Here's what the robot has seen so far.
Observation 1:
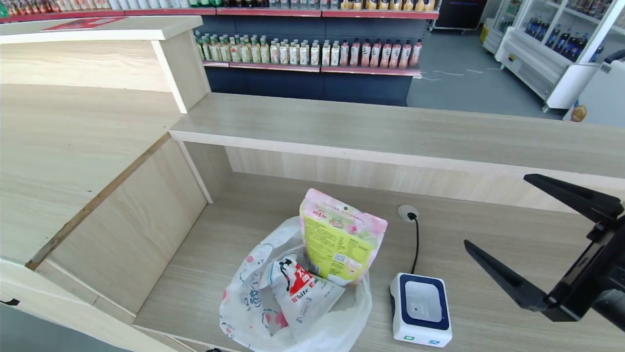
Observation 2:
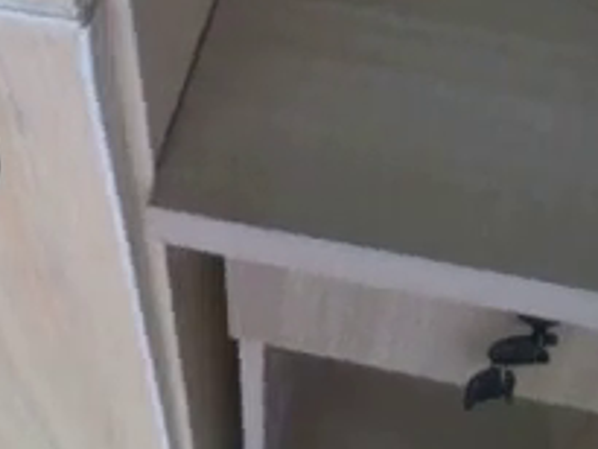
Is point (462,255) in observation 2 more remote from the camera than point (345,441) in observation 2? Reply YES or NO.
NO.
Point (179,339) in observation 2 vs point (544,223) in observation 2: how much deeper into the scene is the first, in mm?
137 mm, approximately.
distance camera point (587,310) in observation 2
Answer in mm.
Roughly 415 mm from the viewpoint.
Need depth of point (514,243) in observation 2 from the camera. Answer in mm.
Close to 409 mm.
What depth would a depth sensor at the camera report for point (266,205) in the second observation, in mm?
Around 415 mm.
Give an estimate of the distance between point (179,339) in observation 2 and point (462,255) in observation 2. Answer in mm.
About 208 mm.
